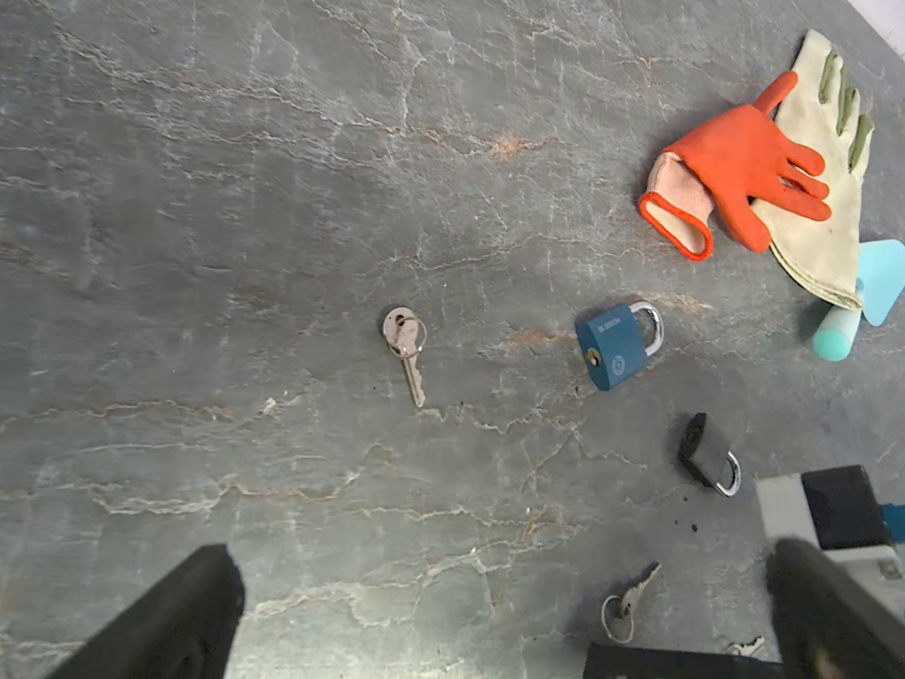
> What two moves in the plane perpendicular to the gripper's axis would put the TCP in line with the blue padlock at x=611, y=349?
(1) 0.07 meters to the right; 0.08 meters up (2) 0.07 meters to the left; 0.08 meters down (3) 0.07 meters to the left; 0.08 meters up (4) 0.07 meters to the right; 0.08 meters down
4
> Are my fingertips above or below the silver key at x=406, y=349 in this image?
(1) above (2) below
2
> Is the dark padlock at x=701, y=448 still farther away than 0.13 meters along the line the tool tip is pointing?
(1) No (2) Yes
2
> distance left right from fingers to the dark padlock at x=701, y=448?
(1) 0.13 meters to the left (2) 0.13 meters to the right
2
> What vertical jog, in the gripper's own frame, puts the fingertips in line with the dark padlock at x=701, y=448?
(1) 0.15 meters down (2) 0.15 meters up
1
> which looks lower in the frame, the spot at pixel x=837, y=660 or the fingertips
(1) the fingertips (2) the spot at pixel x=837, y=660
2
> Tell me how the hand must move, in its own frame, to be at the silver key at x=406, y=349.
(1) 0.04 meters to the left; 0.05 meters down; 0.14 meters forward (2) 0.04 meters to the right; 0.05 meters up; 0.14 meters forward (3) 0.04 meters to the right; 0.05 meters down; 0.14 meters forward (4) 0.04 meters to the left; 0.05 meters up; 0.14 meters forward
1
